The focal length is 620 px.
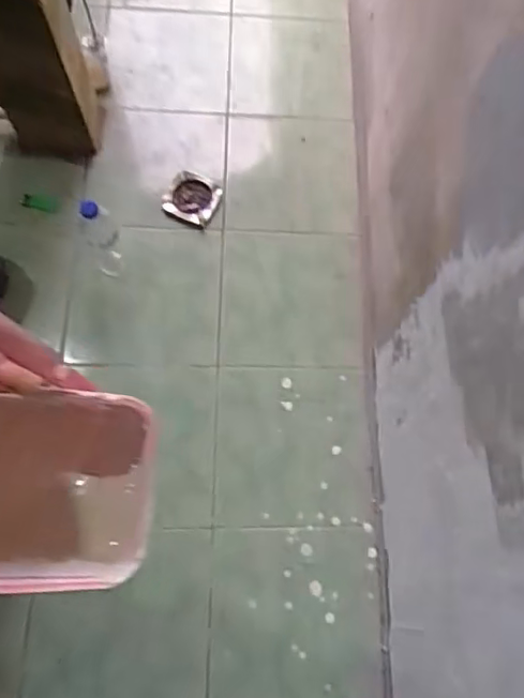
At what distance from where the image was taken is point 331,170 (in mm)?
1359

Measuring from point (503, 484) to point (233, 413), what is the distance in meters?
0.656

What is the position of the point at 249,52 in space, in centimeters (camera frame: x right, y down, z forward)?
(-2.9, -69.7, 140.5)

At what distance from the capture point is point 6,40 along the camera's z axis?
1.045 meters

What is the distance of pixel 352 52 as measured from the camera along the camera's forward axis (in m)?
1.296

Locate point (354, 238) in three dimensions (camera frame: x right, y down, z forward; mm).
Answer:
(197, -238, 1292)

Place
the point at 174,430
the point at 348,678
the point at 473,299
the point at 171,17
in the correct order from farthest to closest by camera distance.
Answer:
1. the point at 171,17
2. the point at 174,430
3. the point at 348,678
4. the point at 473,299

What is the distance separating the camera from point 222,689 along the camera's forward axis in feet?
3.629

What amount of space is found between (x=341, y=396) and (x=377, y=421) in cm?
8.4

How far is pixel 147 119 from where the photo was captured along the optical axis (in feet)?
4.356

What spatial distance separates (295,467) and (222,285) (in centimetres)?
39.1

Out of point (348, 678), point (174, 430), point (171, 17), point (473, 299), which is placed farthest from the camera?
point (171, 17)

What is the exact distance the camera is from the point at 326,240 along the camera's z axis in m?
1.300

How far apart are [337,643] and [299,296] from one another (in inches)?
25.16

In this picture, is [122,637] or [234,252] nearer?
[122,637]

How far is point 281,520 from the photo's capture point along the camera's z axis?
3.826 feet

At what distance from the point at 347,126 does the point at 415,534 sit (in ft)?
2.795

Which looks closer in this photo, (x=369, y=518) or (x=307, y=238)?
(x=369, y=518)

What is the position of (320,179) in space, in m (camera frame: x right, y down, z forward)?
(0.135, -0.389, 1.378)

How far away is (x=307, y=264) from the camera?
1288 mm

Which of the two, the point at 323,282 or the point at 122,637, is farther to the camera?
the point at 323,282

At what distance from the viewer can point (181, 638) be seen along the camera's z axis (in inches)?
44.97

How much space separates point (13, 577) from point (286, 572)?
843 millimetres
